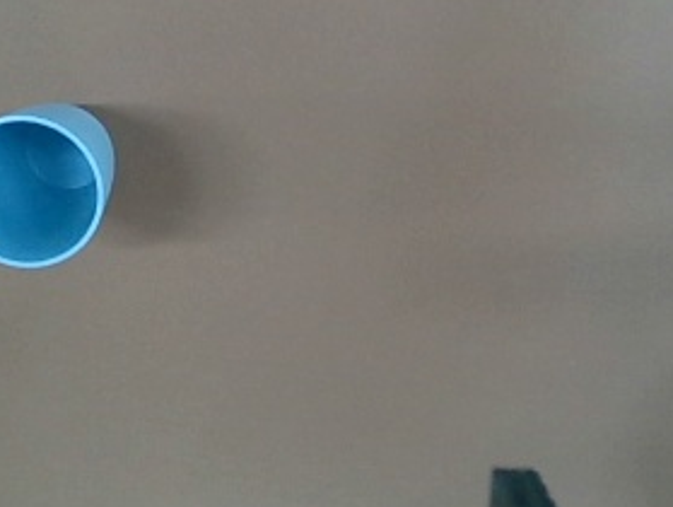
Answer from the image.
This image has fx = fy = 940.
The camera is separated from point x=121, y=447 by 61.8 cm.
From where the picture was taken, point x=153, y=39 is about 53.6 cm away.
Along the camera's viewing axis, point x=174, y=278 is 58.3 cm out.
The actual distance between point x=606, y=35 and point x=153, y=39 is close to 26.7 cm.
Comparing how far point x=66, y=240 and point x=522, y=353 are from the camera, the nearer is point x=66, y=240.
